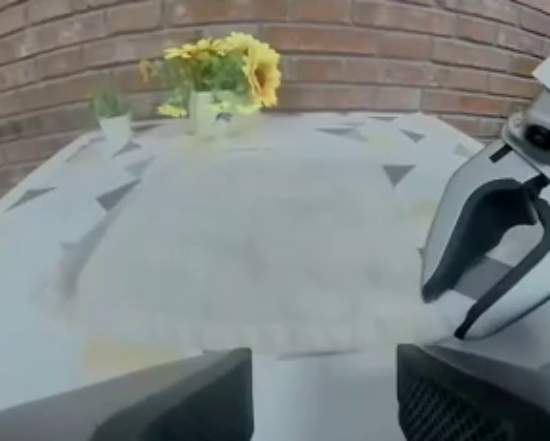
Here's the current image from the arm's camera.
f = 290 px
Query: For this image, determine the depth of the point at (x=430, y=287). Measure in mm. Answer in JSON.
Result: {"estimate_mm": 164}
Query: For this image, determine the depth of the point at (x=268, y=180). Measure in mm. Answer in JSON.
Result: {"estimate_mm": 350}
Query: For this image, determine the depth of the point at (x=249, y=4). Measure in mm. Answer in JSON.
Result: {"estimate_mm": 472}
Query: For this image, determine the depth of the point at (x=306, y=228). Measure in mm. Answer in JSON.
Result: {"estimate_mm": 264}
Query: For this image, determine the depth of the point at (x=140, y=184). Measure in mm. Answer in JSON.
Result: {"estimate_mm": 364}
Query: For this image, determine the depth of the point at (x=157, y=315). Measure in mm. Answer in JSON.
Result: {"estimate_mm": 195}
